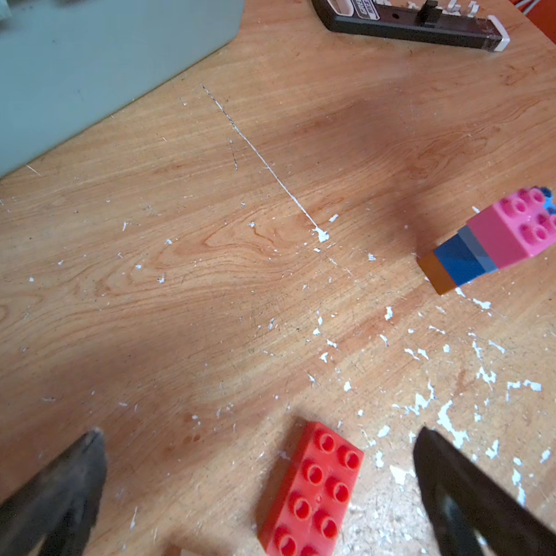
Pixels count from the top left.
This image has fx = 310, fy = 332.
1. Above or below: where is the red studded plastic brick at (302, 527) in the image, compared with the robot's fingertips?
The red studded plastic brick at (302, 527) appears below the robot's fingertips in the image.
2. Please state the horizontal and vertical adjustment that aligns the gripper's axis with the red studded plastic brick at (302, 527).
Needs 2.3 cm to the right and 9.6 cm down to point at the red studded plastic brick at (302, 527).
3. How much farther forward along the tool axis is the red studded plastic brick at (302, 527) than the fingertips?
Still 2.5 cm.
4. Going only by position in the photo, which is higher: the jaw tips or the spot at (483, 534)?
The jaw tips are higher in the photo.
